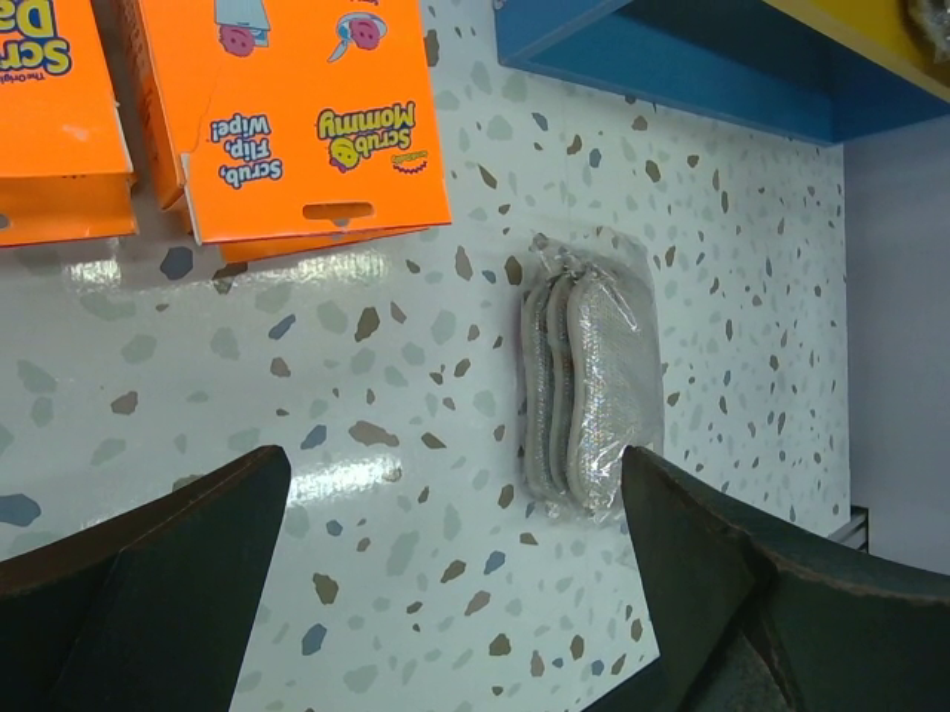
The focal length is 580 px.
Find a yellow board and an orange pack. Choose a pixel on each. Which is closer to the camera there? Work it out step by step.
Yellow board: pixel (876, 28), depth ~ 37.7 cm
Orange pack: pixel (288, 111), depth ~ 19.7 cm
Comparison: 19.7 < 37.7
Answer: orange pack
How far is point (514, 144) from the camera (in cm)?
37.3
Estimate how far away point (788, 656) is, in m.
0.07
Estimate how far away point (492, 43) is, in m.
0.36
